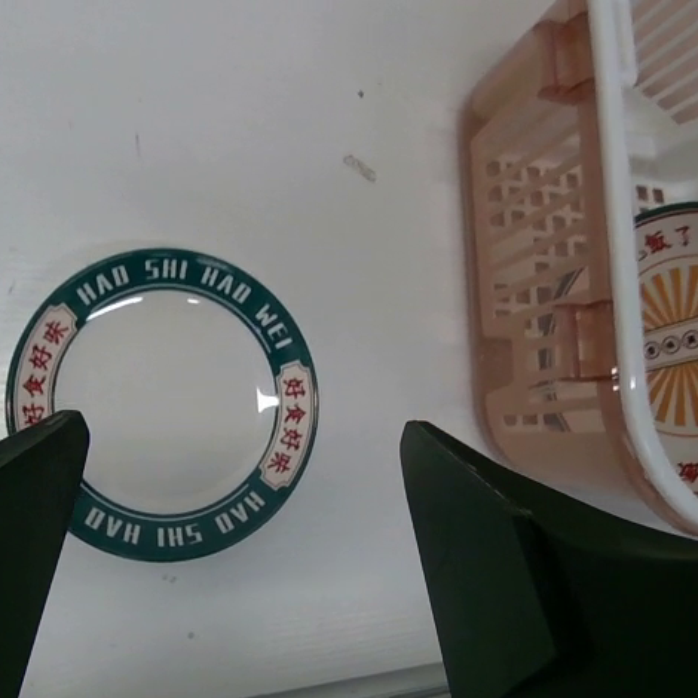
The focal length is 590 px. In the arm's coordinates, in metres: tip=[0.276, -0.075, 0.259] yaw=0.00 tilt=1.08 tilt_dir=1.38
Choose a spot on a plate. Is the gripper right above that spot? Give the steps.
Plate: at (183, 363)
Spot straight below the gripper: (128, 446)
Error right in the image ≈ 0.033 m
Error up in the image ≈ 0.056 m
Image right, in the arm's axes = (cos(yaw), sin(yaw)) = (cos(0.00), sin(0.00)) = (1.000, 0.000)
Image up, in the arm's axes = (-sin(yaw), cos(yaw)) = (0.000, 1.000)
Move = error right * image right + error up * image up = 0.033 * (1.000, 0.000) + 0.056 * (0.000, 1.000) = (0.033, 0.056) m
Goal = tip + move = (0.276, -0.075) + (0.033, 0.056) = (0.309, -0.019) m
Distance to move = sqrt(0.033^2 + 0.056^2) = 0.065 m
Lined up (within 0.02 m)? 0.065 >= 0.02, so no
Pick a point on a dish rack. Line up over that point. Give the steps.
Dish rack: at (602, 122)
Spot straight below the gripper: (128, 446)
Error right in the image ≈ 0.238 m
Error up in the image ≈ 0.185 m
Image right, in the arm's axes = (cos(yaw), sin(yaw)) = (cos(0.00), sin(0.00)) = (1.000, 0.000)
Image up, in the arm's axes = (-sin(yaw), cos(yaw)) = (0.000, 1.000)
Move = error right * image right + error up * image up = 0.238 * (1.000, 0.000) + 0.185 * (0.000, 1.000) = (0.238, 0.185) m
Goal = tip + move = (0.276, -0.075) + (0.238, 0.185) = (0.514, 0.110) m
Distance to move = sqrt(0.238^2 + 0.185^2) = 0.301 m
Lined up before moving (within 0.02 m)? 0.301 >= 0.02, so no
